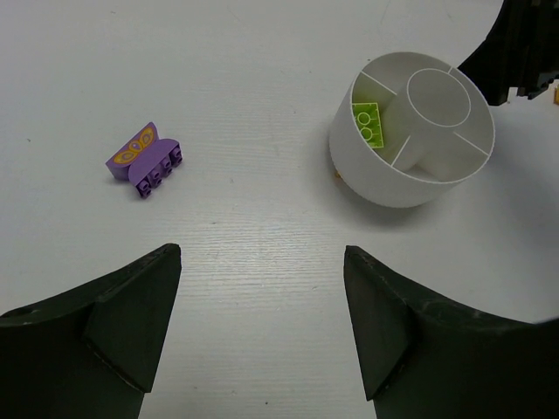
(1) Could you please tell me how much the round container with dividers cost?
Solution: Sorry, the photo can't show its price.
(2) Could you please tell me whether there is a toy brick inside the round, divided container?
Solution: Yes, there is.
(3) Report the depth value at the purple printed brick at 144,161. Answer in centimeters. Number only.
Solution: 33.7
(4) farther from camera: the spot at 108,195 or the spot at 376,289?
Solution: spot at 108,195
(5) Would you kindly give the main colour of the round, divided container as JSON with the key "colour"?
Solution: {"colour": "white"}
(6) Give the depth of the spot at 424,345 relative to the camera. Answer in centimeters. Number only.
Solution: 6.9
